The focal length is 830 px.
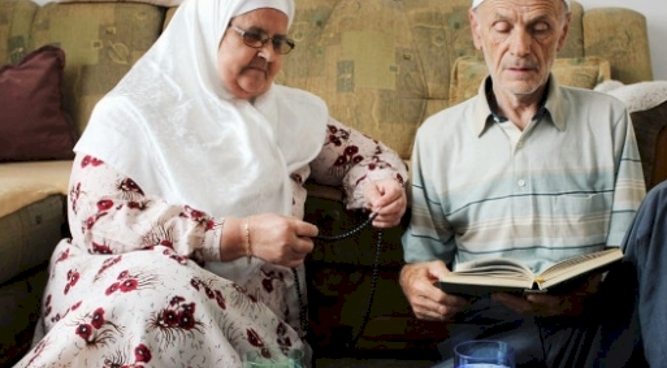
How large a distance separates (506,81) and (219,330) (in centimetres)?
64

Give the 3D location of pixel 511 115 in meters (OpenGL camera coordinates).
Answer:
(0.32, 0.12, -1.47)

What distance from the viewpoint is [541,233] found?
142 cm

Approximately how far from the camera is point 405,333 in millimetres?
2030

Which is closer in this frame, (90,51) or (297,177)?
(297,177)

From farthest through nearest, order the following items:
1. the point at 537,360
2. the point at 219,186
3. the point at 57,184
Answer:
the point at 57,184
the point at 219,186
the point at 537,360

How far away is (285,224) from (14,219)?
2.22 ft

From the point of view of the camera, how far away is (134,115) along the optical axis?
5.17 feet

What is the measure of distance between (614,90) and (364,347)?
88 cm

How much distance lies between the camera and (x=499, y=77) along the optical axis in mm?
1444

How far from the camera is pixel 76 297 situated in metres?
1.44

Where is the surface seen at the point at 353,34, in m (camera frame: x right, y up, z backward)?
(0.06, 0.47, -2.62)

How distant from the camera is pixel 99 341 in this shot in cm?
132

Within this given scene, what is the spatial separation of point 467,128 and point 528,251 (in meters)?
0.25

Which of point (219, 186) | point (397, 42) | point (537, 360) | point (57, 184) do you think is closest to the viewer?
point (537, 360)

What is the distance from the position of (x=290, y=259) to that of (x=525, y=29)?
1.86ft

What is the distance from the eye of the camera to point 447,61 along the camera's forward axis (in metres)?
2.59

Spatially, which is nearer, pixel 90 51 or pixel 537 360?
pixel 537 360

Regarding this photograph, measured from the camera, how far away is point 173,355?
1314mm

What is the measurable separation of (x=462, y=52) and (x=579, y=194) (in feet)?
4.13

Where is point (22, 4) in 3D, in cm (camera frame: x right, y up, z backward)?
(-105, 61, -284)

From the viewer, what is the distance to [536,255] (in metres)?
1.42
